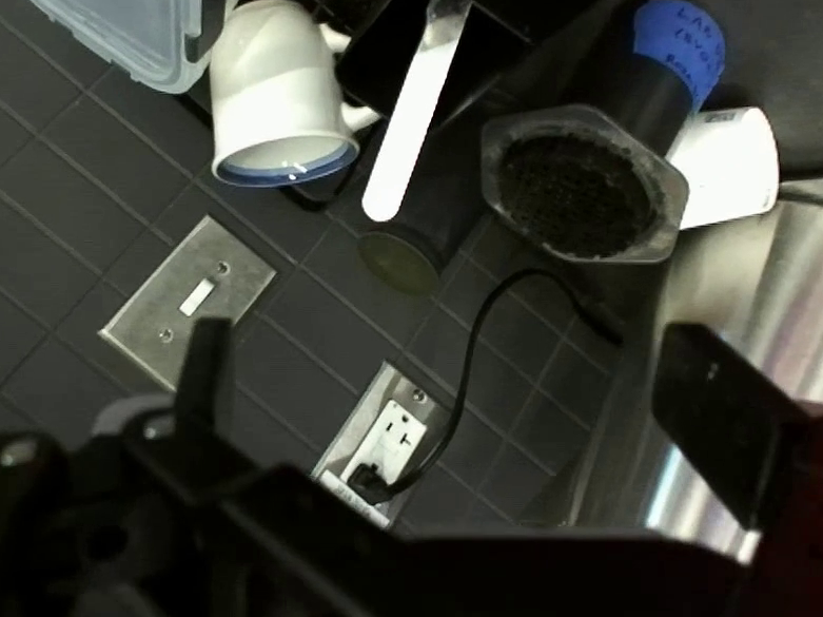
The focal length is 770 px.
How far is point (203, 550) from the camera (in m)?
0.096
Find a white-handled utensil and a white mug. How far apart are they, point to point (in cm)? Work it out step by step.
White-handled utensil: at (413, 113), depth ~ 34.1 cm
White mug: at (278, 96), depth ~ 44.3 cm
Difference across the image ~ 7.0 cm
Depth difference = 44.3 - 34.1 = 10.2 cm
Total distance = sqrt(difference across the image**2 + depth difference**2) = sqrt(7.0**2 + 10.2**2) = 12.4 cm
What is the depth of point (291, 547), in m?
0.083
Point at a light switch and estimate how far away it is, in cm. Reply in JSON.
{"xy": [188, 303], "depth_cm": 52.1}
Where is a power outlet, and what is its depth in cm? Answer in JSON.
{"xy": [383, 444], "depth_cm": 52.9}
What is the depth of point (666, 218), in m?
0.348
